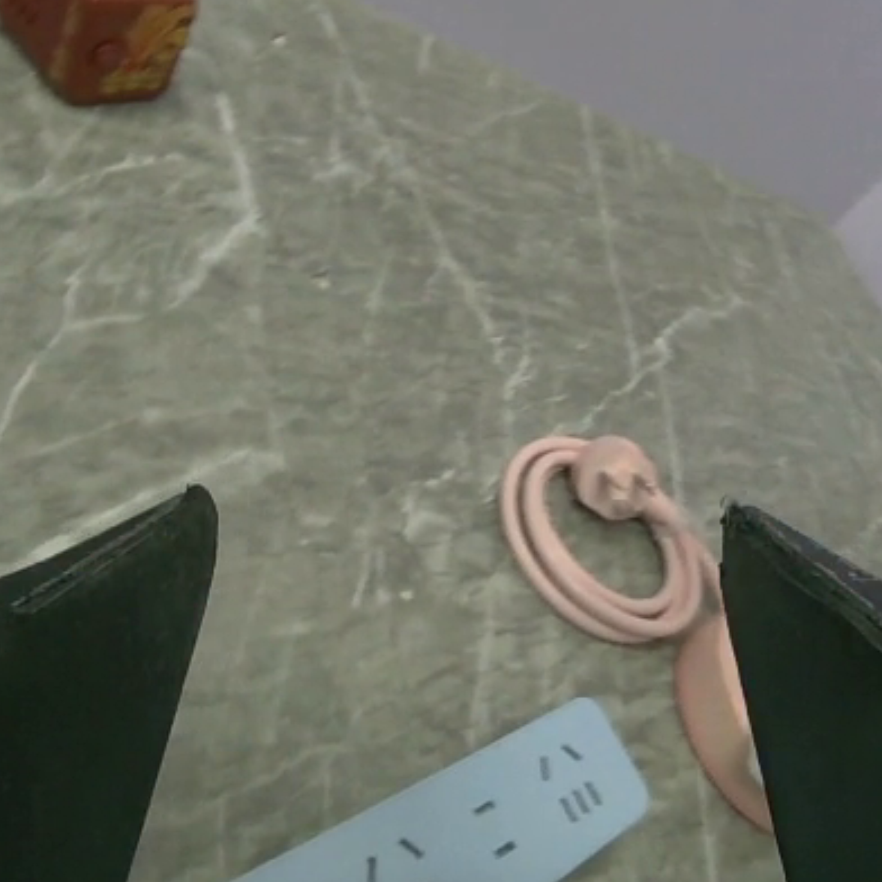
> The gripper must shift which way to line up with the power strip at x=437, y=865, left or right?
left
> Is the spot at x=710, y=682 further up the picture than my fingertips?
no
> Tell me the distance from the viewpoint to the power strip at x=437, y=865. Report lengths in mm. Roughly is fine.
roughly 242 millimetres
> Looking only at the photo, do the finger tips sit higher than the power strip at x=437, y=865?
yes
